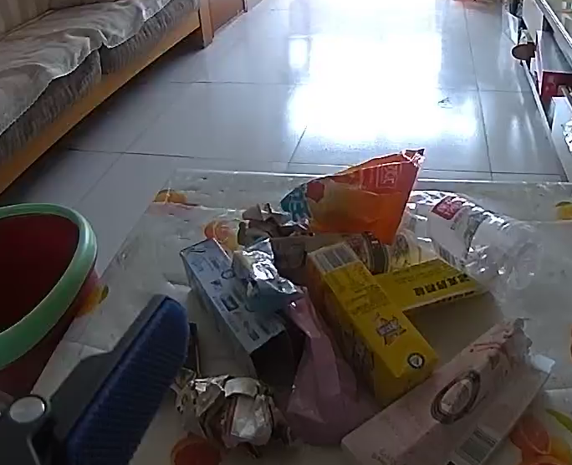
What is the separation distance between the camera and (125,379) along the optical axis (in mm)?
95

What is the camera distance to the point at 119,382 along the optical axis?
0.305 ft

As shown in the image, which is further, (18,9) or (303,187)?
(18,9)

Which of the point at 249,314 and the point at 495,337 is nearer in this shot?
the point at 495,337

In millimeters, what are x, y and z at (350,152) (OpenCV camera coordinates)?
(193, -240, 1524)

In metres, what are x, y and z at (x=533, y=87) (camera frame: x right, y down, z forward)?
(0.868, -0.506, 1.617)

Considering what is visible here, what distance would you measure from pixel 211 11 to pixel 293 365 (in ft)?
8.064

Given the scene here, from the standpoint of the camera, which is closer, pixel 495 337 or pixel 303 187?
pixel 495 337

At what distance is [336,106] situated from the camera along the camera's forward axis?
1781 millimetres

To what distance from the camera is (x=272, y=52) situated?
2.326 m

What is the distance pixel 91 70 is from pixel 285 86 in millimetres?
773

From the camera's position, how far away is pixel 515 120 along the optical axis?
1583mm

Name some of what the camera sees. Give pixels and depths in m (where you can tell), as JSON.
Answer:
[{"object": "pale pink flat box", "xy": [452, 423], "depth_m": 0.311}, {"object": "crushed clear plastic bottle", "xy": [469, 239]}, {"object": "stiff yellow carton", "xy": [377, 331], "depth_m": 0.353}, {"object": "shiny orange snack bag", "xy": [360, 197], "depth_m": 0.427}]

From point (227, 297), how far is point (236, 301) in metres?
0.010

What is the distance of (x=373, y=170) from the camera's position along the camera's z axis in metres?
0.436

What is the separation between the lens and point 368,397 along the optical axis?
365mm

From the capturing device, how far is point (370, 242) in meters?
0.458

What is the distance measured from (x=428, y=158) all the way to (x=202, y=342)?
1.170m
